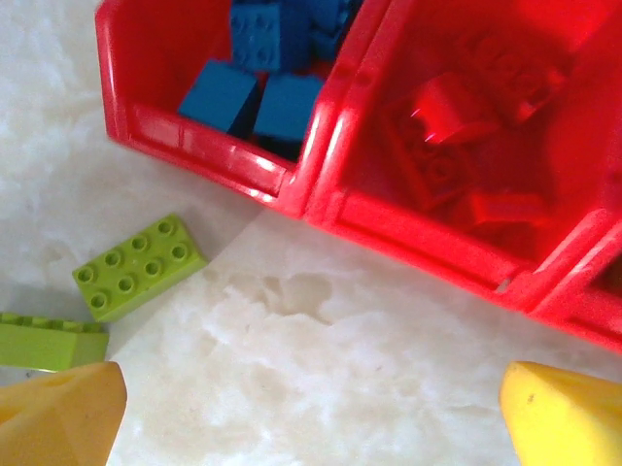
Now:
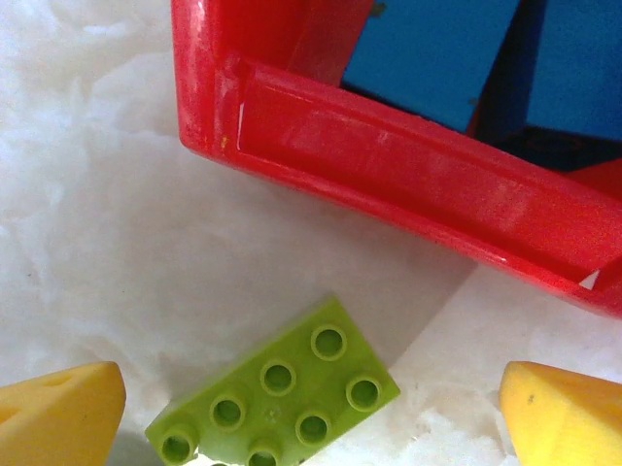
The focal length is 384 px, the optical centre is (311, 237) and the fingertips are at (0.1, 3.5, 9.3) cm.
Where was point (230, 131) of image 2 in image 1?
[126, 131]
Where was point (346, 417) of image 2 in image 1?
[170, 265]
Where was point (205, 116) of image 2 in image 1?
[115, 124]
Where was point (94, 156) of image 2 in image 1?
[72, 152]
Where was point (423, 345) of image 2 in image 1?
[229, 250]
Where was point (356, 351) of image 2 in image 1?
[178, 234]
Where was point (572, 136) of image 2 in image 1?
[274, 135]
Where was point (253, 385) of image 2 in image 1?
[126, 247]
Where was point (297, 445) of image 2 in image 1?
[144, 277]
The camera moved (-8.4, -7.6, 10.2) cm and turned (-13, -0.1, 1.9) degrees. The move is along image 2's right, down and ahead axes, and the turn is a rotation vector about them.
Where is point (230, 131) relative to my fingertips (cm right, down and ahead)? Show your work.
Match in image 1: (126, 131)
Lens distortion: small
Without the rotation = (126, 131) rotated by (13, 0.1, -1.9) degrees = (104, 36)
Parallax in x = 104 − 230 = -126 px
Pixels from centre = 104 − 311 = -207 px
Depth = (focal length × move right − pixels from centre × move ahead) ÷ parallax = (384 × (-8.4) − (-207) × 10.2) ÷ (-126) = (-3225.6 − (-2111.4)) ÷ (-126) = -1114.2 ÷ (-126) = 8.8 cm
Right of the camera = (x − centre x) × depth ÷ focal length = (230 − 311) × 8.8 ÷ 384 = -1.9 cm
Down from the camera = (y − centre y) × depth ÷ focal length = (131 − 237) × 8.8 ÷ 384 = -2.4 cm
Offset = (right, down, depth) − fingertips = (-1.9, -2.4, 8.8) − (0.1, 3.5, 9.3) = (-2.0, -5.9, -0.5) cm
Between the fingers? no
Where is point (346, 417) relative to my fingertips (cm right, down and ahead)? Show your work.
Match in image 1: (170, 265)
Lens distortion: small
Without the rotation = (170, 265) rotated by (13, 0.1, -1.9) degrees = (169, 182)
Parallax in y = 182 − 417 = -235 px
Pixels from centre = 182 − 237 = -55 px
Depth = (focal length × move down − pixels from centre × move ahead) ÷ parallax = (384 × (-7.6) − (-55) × 10.2) ÷ (-235) = (-2918.4 − (-561)) ÷ (-235) = -2357.4 ÷ (-235) = 10.0 cm
Right of the camera = (x − centre x) × depth ÷ focal length = (346 − 311) × 10.0 ÷ 384 = 0.9 cm
Down from the camera = (y − centre y) × depth ÷ focal length = (417 − 237) × 10.0 ÷ 384 = 4.7 cm
Offset = (right, down, depth) − fingertips = (0.9, 4.7, 10.0) − (0.1, 3.5, 9.3) = (0.8, 1.2, 0.7) cm
Between the fingers? maybe
